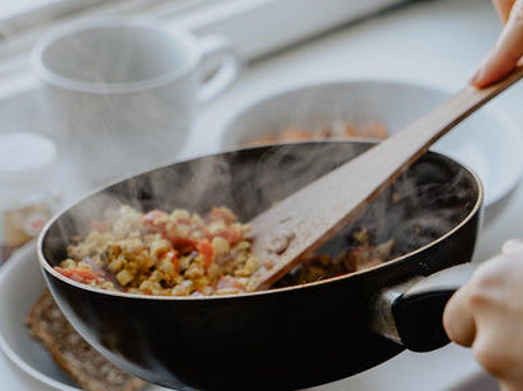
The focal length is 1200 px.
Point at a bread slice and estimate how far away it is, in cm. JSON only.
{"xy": [78, 352], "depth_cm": 62.8}
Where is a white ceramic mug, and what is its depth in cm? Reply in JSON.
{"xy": [127, 92], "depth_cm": 69.8}
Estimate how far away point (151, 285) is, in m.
0.577
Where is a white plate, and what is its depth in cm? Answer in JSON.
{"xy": [397, 113], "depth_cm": 81.5}
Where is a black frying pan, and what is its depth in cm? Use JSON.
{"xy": [287, 312], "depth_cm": 50.5}
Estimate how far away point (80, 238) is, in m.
0.597
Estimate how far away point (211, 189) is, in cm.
65.2
